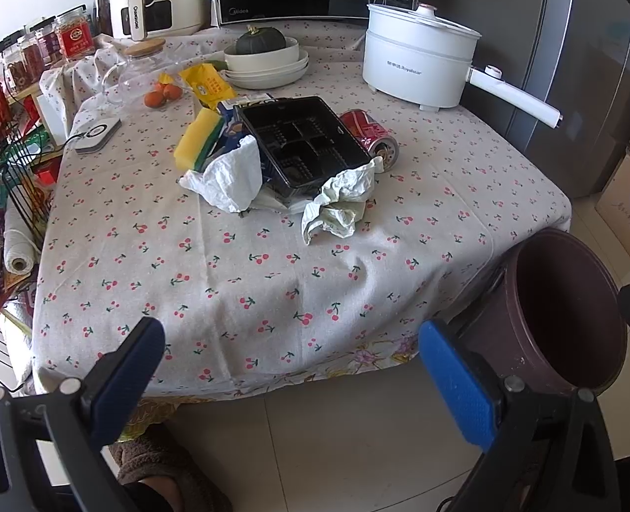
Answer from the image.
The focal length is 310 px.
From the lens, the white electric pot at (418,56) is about 42.2 cm away.
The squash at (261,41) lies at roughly 45.6 cm from the camera.
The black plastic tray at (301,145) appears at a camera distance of 30.7 cm.
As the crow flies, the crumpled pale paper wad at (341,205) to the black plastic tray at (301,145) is 8.0 cm.
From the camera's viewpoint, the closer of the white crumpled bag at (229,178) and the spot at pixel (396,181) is the white crumpled bag at (229,178).
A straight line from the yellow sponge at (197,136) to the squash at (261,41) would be 33.6 cm long.
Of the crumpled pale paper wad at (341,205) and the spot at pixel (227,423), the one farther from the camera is the spot at pixel (227,423).
